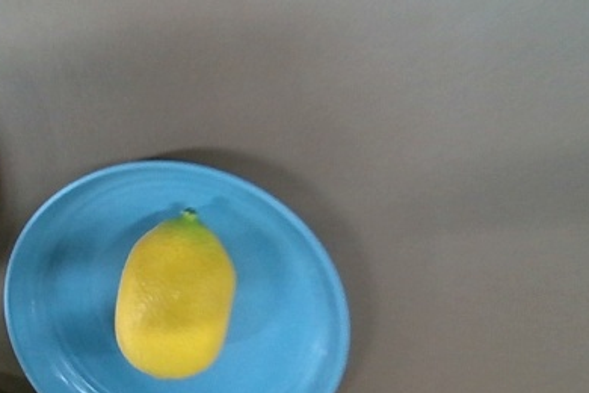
the lemon long side	88 millimeters.
the lemon width (real)	58 millimeters.
the lemon z-depth	284 millimeters.
